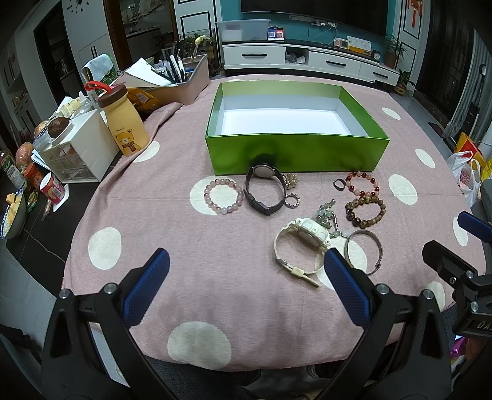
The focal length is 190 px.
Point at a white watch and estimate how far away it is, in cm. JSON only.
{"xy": [310, 231], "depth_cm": 18.5}
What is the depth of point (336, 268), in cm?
9.1
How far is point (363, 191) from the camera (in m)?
0.259
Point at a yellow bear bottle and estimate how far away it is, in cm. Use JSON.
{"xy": [125, 124], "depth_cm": 28.6}
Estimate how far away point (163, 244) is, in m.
0.223
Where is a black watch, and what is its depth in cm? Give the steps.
Position in the image: (263, 170)
Edges: (260, 212), (270, 164)
Span in pixels = √((270 - 260)² + (212 - 164)²) = 49 px
Real span ≈ 6.8 cm
Distance = focal length × real span / span in pixels = 190 × 6.8 / 49 = 26.4 cm
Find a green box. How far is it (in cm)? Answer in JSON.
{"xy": [292, 125], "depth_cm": 35.7}
